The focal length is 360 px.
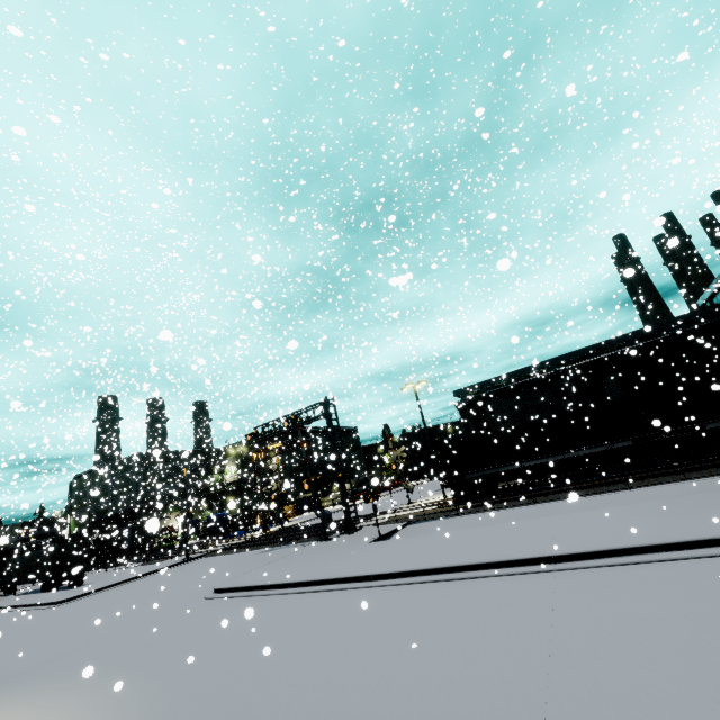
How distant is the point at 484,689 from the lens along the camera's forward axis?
206 inches

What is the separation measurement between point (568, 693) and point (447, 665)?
198 centimetres

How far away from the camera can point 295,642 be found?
8.46 metres

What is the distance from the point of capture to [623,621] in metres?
6.11

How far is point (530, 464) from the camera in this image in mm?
23250

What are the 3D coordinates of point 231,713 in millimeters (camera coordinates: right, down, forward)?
(-2192, 6020, 6125)

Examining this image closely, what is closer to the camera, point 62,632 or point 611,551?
point 611,551

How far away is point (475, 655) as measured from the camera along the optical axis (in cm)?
615

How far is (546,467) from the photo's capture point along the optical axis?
2281 centimetres

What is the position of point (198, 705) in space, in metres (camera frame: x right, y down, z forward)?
(-2.98, 6.38, 6.64)

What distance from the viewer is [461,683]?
5477 mm

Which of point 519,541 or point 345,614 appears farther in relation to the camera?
point 519,541

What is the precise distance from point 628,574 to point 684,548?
1.64 metres

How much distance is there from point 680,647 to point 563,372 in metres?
36.3

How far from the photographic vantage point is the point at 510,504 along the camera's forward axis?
19.4 metres

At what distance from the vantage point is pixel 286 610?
11.1 m

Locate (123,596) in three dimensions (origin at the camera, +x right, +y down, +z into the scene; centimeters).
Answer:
(-1374, 1374, 2089)

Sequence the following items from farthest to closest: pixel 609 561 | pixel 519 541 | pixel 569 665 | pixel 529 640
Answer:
pixel 519 541
pixel 609 561
pixel 529 640
pixel 569 665

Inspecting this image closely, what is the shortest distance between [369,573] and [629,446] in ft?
57.4

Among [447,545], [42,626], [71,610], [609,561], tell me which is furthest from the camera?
[71,610]

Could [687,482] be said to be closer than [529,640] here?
No

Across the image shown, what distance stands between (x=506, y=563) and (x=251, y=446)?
62454mm

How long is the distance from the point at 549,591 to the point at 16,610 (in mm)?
35900
